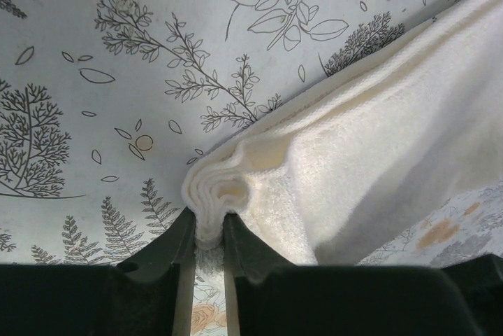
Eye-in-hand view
Robot, how far are your fingertips from the towel seen at [387, 140]? Answer: It's 10.2 centimeters.
